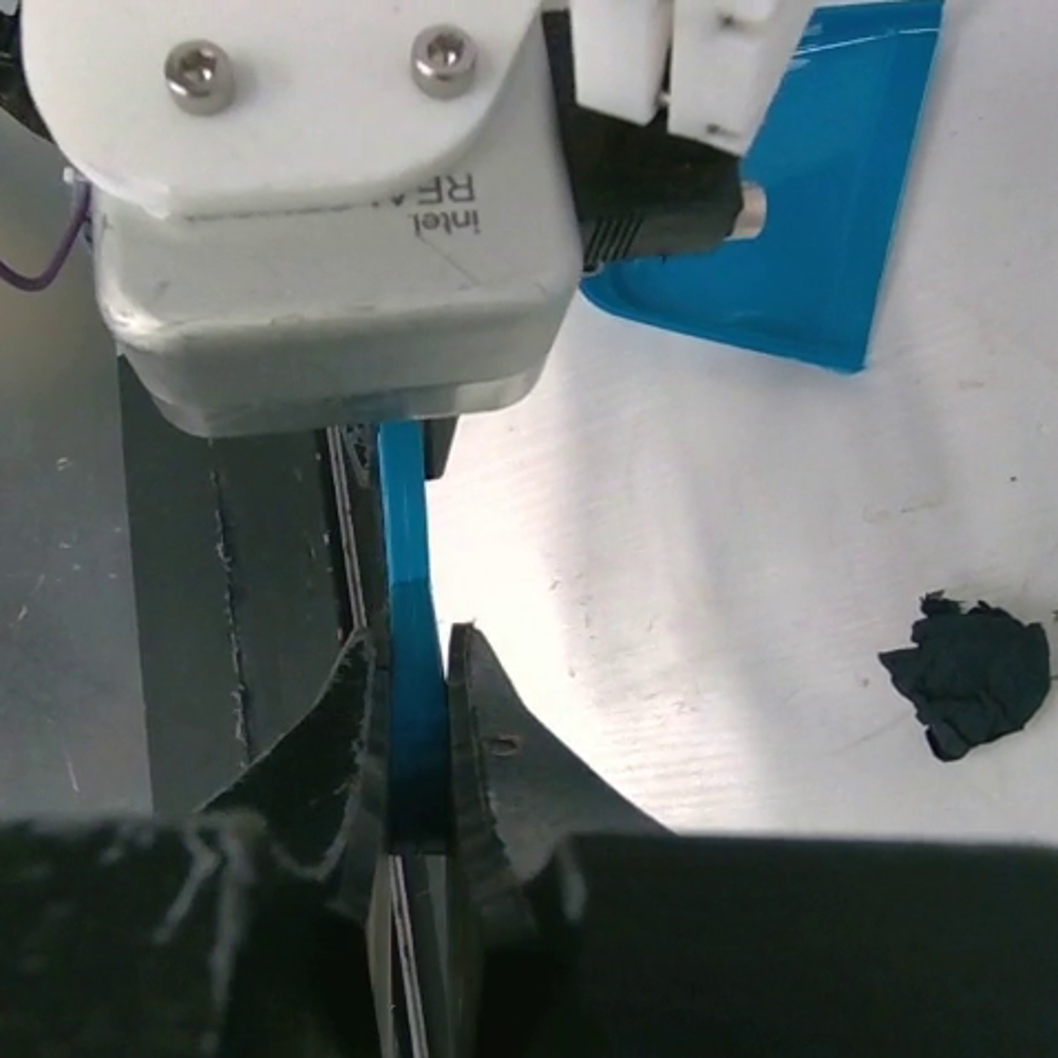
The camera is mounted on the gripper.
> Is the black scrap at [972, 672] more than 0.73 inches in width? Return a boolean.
true
